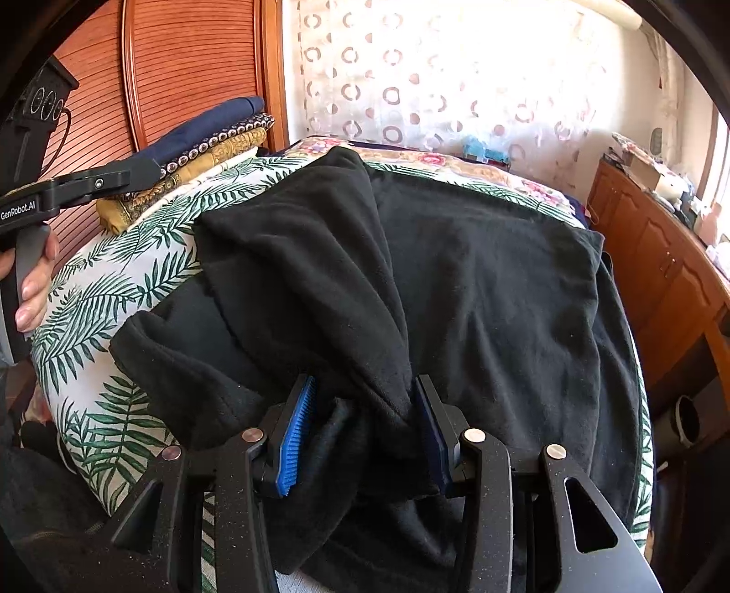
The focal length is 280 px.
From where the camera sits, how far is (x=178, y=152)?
0.917ft

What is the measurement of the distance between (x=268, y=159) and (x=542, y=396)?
0.469m

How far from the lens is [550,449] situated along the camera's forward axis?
0.064 meters

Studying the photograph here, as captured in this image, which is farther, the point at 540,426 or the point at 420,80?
the point at 420,80

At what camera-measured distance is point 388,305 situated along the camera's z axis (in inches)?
5.59

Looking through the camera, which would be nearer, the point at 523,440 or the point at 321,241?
the point at 523,440

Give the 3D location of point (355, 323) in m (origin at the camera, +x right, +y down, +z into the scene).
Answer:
(-0.002, 0.004, 0.122)

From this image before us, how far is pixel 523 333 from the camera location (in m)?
0.146

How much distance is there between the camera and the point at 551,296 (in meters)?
0.166

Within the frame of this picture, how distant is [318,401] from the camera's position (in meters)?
0.113

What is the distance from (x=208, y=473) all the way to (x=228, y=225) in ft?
0.592

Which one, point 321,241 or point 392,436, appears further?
point 321,241

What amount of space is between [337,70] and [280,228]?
2.133 metres

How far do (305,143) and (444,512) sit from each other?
1549 millimetres

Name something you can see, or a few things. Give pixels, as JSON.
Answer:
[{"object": "wooden panel", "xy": [182, 64]}]

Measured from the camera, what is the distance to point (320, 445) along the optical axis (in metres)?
0.091

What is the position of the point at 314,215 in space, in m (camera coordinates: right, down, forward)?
(-0.032, -0.067, 0.186)

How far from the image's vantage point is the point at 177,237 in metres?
0.252
